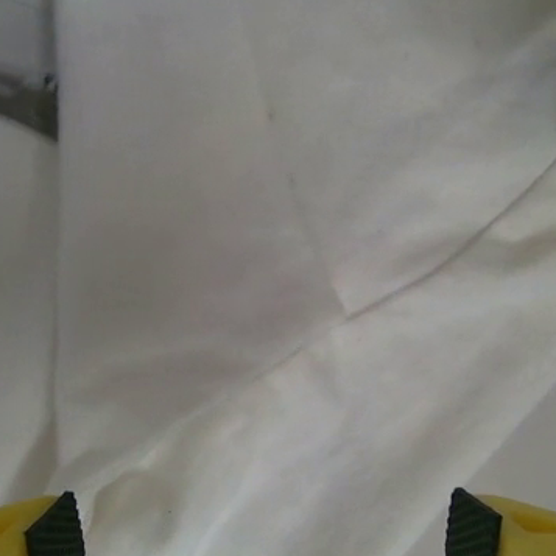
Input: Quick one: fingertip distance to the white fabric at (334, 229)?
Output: 3.4 inches
